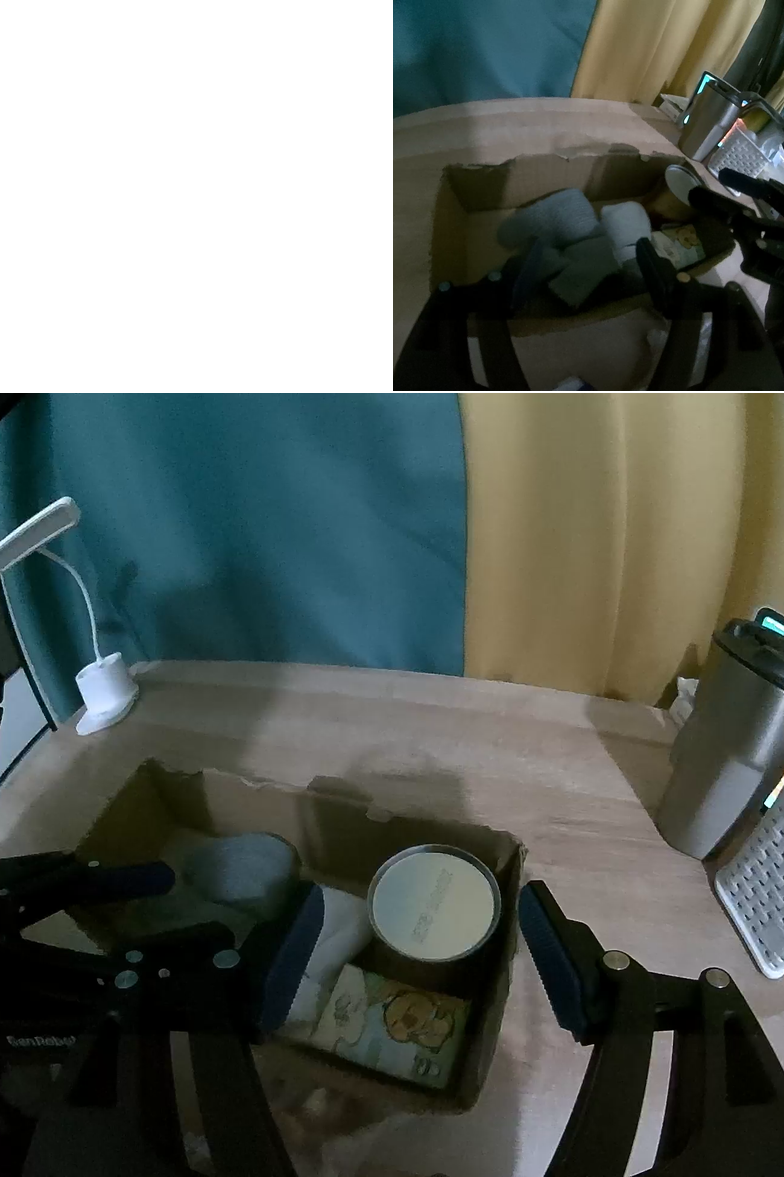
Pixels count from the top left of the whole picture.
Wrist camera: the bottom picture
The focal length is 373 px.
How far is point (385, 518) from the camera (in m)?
0.291
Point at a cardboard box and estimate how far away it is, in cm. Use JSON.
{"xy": [497, 1002], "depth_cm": 11.2}
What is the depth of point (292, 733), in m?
0.344
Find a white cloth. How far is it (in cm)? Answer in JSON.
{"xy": [339, 940], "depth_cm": 16.7}
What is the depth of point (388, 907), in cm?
14.4
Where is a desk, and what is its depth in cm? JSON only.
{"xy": [366, 719], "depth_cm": 35.7}
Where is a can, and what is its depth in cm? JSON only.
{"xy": [434, 912], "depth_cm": 14.2}
